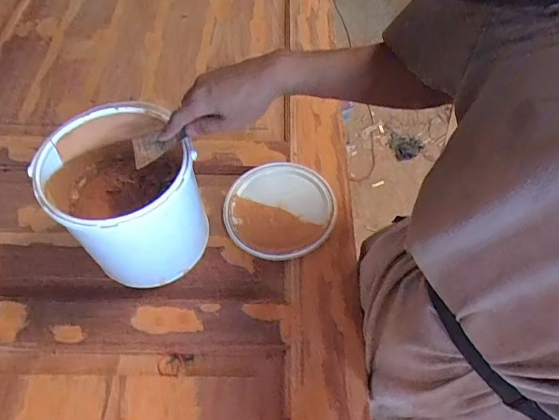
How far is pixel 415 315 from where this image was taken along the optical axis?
433 mm

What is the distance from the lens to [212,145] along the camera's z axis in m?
0.705

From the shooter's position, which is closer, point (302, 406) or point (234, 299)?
point (302, 406)

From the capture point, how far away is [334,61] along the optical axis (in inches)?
17.31

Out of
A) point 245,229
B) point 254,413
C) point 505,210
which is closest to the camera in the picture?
point 505,210

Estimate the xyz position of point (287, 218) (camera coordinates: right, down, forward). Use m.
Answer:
(0.012, 0.014, 0.652)

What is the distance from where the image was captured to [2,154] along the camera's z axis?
711 mm

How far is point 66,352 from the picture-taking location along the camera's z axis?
557mm

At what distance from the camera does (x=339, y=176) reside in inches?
27.78

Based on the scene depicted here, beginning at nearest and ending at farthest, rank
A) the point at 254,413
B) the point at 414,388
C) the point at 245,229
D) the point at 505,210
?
the point at 505,210 < the point at 414,388 < the point at 254,413 < the point at 245,229

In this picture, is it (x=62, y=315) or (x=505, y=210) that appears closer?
(x=505, y=210)

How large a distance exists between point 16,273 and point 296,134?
0.507 m

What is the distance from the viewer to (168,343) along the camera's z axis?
1.833 feet

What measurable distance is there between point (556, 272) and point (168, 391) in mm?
459

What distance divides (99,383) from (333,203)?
412 millimetres

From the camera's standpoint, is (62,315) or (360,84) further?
(62,315)

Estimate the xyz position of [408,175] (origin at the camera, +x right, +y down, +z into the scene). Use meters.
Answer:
(0.601, -0.163, 1.909)

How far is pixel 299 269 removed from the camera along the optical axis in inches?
23.74

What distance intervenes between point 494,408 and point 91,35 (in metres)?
1.000

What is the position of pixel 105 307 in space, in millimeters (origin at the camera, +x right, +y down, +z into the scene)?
(-249, 138, 584)

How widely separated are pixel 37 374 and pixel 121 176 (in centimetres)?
28.6

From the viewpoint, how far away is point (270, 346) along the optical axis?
556mm

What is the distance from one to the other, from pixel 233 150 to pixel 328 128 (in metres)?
0.181
